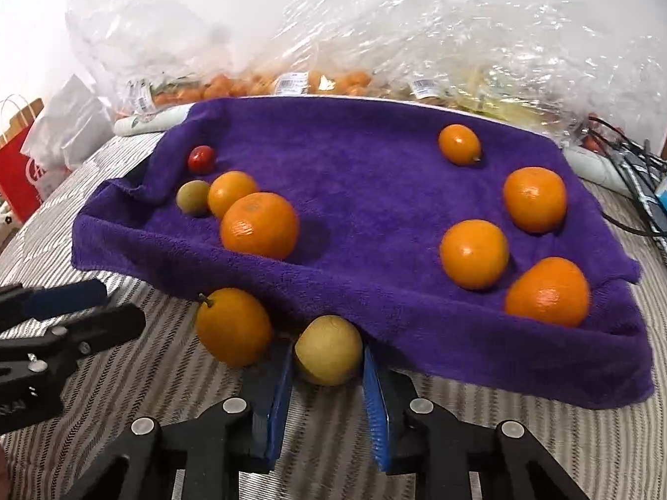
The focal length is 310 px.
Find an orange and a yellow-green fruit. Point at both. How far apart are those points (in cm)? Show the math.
Orange: pixel (474, 249), depth ≈ 12.9 cm
Yellow-green fruit: pixel (328, 350), depth ≈ 10.6 cm
Offset across the image ≈ 7.7 cm
Depth offset = 12.9 − 10.6 = 2.3 cm
Total distance = √(offset across the image² + depth offset²) = √(7.7² + 2.3²) = 8.0 cm
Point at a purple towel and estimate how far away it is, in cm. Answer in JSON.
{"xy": [372, 189], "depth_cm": 20.3}
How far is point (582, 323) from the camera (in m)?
0.095
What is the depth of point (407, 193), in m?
0.198
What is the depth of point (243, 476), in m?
0.097
